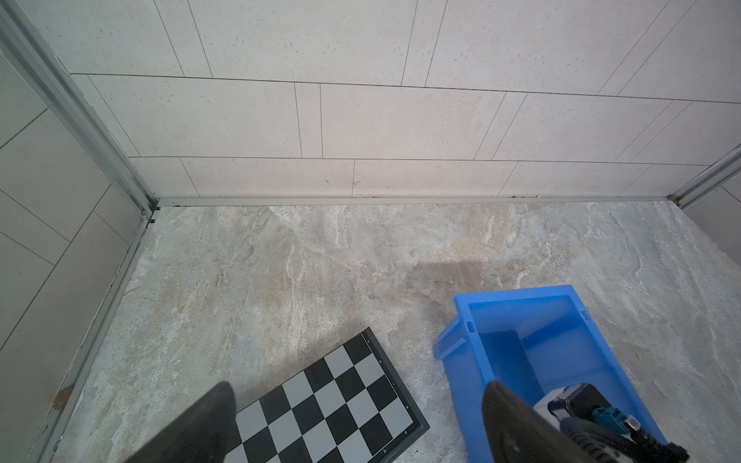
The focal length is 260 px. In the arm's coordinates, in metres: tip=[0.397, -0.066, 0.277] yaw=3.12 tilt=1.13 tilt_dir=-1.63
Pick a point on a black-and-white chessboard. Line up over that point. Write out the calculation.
Black-and-white chessboard: pixel (333, 400)
Going straight down, the gripper lands at: (345, 428)
Error right in the picture ≈ -0.016 m
Error up in the picture ≈ 0.024 m
Picture right, in the arm's axes = (cos(yaw), sin(yaw)) = (cos(3.12), sin(3.12)) = (-1.000, 0.022)
Picture up, in the arm's axes = (-sin(yaw), cos(yaw)) = (-0.022, -1.000)
Move = error right × picture right + error up × picture up = -0.016 × (-1.000, 0.022) + 0.024 × (-0.022, -1.000) = (0.015, -0.024) m
Target = tip + move = (0.397, -0.066) + (0.015, -0.024) = (0.412, -0.090) m
Distance to move = √(0.015² + (-0.024)²) = 0.028 m
Lined up before moving (within 0.02 m)? 0.028 ≥ 0.02, so no
